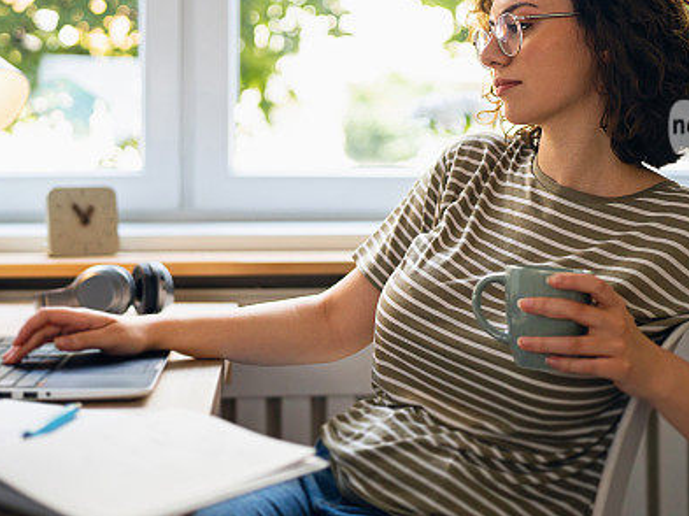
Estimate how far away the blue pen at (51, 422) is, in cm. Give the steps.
Edge pixels: (24, 439), (79, 407)
Actual size across the view ≈ 5.6 cm
Size in the image = √((79 - 24)² + (439 - 407)²) = 64 px
Focal length ≈ 970 px
Depth = focal length · actual size / size in the image = 970 · 5.6 / 64 = 84.9 cm
